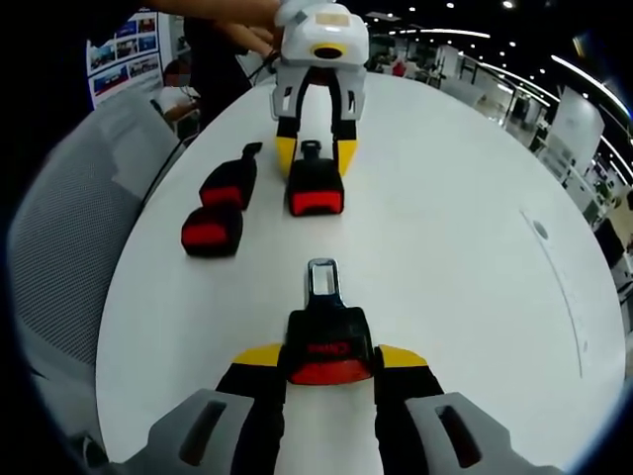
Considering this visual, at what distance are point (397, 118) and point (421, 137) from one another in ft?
0.327

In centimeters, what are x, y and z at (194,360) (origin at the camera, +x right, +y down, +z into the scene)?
(-9.6, 8.6, 11.7)

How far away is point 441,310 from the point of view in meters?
0.145

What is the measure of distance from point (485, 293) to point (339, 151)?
0.208 meters

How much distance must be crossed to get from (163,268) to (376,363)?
7.89 inches

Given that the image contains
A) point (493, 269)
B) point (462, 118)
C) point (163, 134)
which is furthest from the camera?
point (462, 118)

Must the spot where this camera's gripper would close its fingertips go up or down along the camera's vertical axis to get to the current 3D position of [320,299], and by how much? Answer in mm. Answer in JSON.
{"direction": "up", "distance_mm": 25}

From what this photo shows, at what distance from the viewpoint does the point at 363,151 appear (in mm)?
282

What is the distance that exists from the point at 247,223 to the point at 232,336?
4.30 inches

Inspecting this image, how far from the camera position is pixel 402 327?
139 millimetres

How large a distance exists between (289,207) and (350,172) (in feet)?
0.331

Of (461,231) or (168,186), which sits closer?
(461,231)

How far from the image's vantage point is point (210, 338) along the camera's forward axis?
0.129 metres

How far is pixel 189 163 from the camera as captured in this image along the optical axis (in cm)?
27.7

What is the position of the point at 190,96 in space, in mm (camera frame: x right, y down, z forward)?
(-792, -889, 823)

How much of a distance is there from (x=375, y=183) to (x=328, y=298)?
0.157 m

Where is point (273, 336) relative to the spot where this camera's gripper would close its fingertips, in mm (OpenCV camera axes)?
(-39, 2, 9)

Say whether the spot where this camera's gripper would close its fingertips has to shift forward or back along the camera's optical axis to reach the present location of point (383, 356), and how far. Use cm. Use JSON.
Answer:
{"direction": "back", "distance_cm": 3.8}

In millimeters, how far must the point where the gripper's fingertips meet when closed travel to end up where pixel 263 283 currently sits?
69

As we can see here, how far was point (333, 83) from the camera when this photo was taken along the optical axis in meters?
0.183

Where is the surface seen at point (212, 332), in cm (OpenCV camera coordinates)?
(-8.3, 6.6, 13.2)

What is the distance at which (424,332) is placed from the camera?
13.5 centimetres

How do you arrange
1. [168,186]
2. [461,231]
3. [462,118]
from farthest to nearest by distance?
[462,118] > [168,186] > [461,231]

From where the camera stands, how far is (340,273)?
0.542 feet

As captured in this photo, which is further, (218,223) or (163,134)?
(163,134)

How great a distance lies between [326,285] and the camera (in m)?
0.150

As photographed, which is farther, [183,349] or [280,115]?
[280,115]
